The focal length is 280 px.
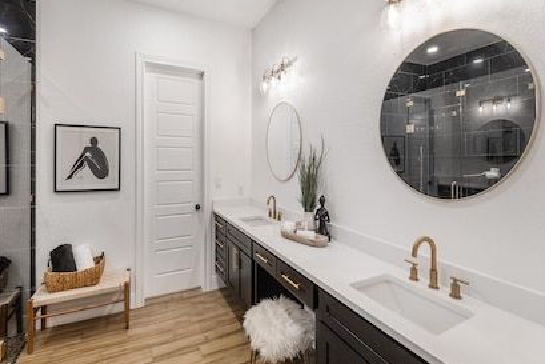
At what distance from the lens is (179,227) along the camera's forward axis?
3.05m

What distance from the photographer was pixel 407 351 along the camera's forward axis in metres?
0.95

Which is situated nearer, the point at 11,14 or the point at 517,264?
the point at 517,264

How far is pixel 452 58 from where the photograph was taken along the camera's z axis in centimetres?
126

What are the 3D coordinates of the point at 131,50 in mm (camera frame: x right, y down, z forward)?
(-1410, -1327, 2633)

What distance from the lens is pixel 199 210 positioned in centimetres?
313

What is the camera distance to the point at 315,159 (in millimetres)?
2192

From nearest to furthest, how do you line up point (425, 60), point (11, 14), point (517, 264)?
point (517, 264)
point (425, 60)
point (11, 14)

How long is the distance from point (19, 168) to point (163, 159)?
3.86ft

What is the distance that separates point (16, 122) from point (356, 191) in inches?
109

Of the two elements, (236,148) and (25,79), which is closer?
(25,79)

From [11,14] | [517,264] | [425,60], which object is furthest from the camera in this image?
[11,14]

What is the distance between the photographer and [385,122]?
62.4 inches

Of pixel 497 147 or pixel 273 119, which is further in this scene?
pixel 273 119

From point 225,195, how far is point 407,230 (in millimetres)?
2115

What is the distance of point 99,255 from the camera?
263 cm

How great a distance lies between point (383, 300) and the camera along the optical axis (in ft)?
4.76

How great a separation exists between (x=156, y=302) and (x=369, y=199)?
95.6 inches

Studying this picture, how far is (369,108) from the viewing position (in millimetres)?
1701

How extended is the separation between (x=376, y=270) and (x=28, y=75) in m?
3.12

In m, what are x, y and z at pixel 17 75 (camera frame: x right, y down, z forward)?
(-2.14, -0.90, 2.20)

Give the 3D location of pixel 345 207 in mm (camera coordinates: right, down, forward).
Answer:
(500, 162, 1923)

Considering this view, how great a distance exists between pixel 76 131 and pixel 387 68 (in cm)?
266
